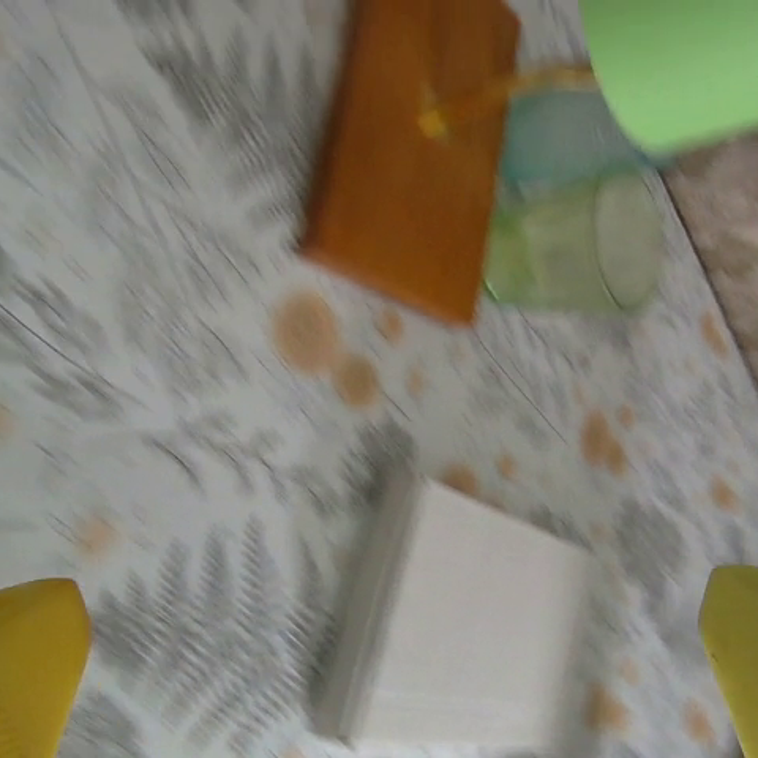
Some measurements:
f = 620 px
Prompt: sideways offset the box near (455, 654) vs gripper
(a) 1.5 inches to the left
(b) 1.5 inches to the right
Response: (b) 1.5 inches to the right

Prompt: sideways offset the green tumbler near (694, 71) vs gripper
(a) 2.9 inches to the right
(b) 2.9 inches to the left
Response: (a) 2.9 inches to the right

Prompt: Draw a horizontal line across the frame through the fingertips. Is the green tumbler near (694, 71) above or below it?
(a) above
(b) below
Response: (a) above

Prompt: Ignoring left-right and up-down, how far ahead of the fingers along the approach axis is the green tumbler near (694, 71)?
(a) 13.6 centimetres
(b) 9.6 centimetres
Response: (b) 9.6 centimetres

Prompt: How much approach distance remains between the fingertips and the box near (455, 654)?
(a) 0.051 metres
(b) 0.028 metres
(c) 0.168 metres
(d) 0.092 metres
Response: (c) 0.168 metres

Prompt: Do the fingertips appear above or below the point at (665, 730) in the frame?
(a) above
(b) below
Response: (a) above

